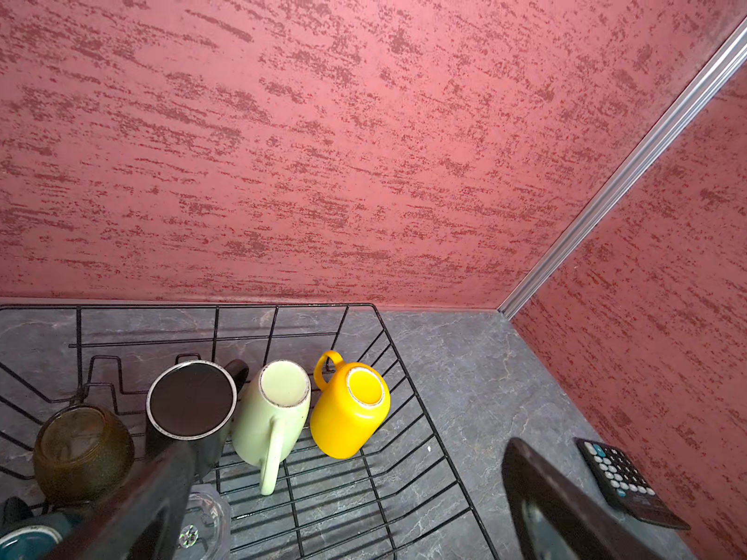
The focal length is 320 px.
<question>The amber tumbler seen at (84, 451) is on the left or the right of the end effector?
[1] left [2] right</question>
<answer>1</answer>
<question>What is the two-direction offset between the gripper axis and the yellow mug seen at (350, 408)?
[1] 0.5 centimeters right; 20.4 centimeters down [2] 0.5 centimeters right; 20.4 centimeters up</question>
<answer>1</answer>
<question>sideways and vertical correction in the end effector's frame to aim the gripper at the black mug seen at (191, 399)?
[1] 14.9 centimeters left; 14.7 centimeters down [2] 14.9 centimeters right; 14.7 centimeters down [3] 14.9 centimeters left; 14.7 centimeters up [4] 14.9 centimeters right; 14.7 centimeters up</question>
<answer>1</answer>
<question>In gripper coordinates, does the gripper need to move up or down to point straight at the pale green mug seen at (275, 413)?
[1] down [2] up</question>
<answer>1</answer>
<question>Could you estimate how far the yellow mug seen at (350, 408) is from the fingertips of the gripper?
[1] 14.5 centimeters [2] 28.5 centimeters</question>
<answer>2</answer>
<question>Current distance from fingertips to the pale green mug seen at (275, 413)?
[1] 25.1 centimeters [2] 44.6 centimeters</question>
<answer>1</answer>
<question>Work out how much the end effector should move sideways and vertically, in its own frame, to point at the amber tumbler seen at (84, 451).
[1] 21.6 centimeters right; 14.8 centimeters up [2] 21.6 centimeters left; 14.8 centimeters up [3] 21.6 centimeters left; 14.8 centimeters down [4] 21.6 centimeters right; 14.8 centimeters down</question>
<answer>3</answer>
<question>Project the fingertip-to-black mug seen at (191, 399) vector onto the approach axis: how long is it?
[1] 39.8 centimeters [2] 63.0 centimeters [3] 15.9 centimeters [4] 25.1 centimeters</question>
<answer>3</answer>
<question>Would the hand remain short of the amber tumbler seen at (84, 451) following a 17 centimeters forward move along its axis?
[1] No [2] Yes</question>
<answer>1</answer>
